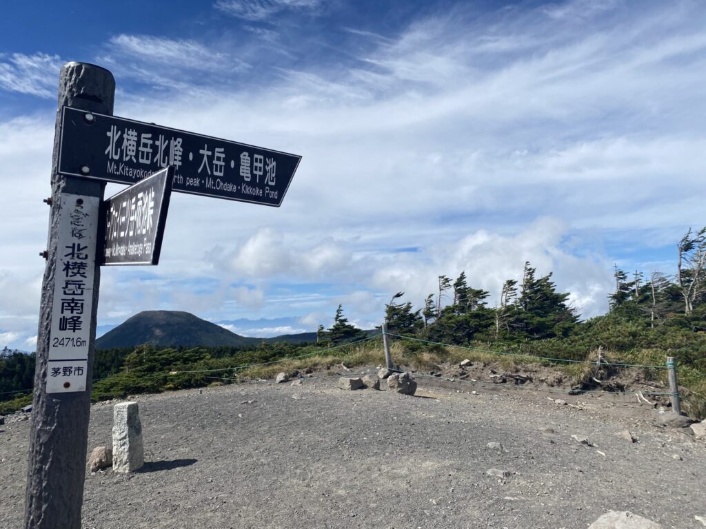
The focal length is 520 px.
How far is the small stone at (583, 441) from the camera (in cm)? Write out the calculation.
Edge pixels: (570, 436), (592, 443)
Physical span ≈ 31.4 cm
Apparent span = √((592 − 570)² + (443 − 436)²) = 23 px
Distance from the camera = focal length × physical span ÷ apparent span = 520 × 31.4 ÷ 23 = 709.9 cm
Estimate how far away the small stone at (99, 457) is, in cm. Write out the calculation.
Edge pixels: (100, 446), (100, 471)
Physical span ≈ 28.8 cm
Apparent span = 471 − 446 = 25 px
Distance from the camera = focal length × physical span ÷ apparent span = 520 × 28.8 ÷ 25 = 599.0 cm
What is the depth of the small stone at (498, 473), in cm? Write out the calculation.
Edge pixels: (485, 472), (510, 476)
Physical span ≈ 26.0 cm
Apparent span = √((510 − 485)² + (476 − 472)²) = 25 px
Distance from the camera = focal length × physical span ÷ apparent span = 520 × 26.0 ÷ 25 = 540.8 cm
